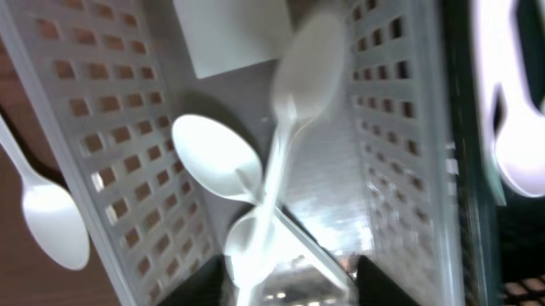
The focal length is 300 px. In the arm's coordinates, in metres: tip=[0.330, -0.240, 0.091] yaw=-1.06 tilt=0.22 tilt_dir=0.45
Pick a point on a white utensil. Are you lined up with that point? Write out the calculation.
White utensil: pixel (56, 225)
Where the gripper would land: (282, 183)
Gap right in the picture: about -0.144 m
Gap up in the picture: about -0.028 m
Picture right, in the arm's axes = (cos(yaw), sin(yaw)) = (cos(-1.06), sin(-1.06)) = (0.489, -0.872)
Picture up, in the arm's axes = (-sin(yaw), cos(yaw)) = (0.872, 0.489)
Move = gap right * picture right + gap up * picture up = -0.144 * (0.489, -0.872) + (-0.028) * (0.872, 0.489) = (-0.095, 0.112) m
Goal = tip + move = (0.330, -0.240) + (-0.095, 0.112) = (0.235, -0.128) m
Distance to move = sqrt((-0.095)^2 + 0.112^2) = 0.147 m
Lined up (within 0.02 m)? 0.147 >= 0.02, so no
